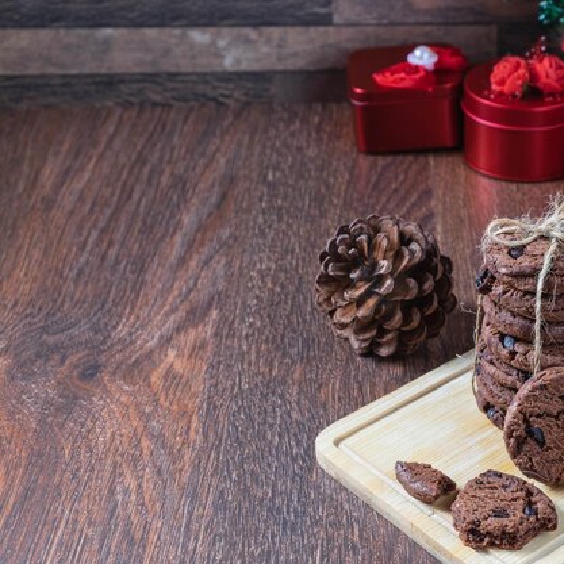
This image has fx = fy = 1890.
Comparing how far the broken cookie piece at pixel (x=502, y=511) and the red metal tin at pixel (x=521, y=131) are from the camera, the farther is the red metal tin.
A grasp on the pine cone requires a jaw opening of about 0.070 m.
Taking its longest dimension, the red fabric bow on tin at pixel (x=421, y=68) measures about 0.061 m.
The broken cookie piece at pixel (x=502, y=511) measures 0.049 m across.
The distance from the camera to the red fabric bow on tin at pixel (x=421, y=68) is 1.248 m.
